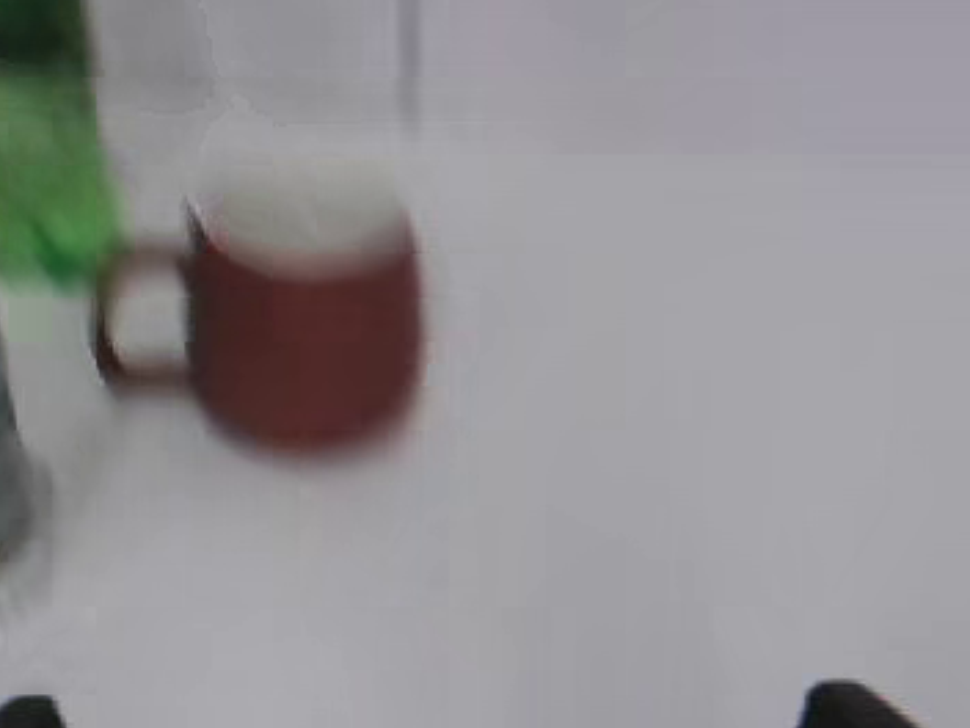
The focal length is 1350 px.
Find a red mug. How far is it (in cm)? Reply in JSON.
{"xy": [298, 271], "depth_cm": 42.5}
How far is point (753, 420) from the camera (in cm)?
51.8
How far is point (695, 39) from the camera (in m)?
0.642
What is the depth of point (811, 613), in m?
0.447
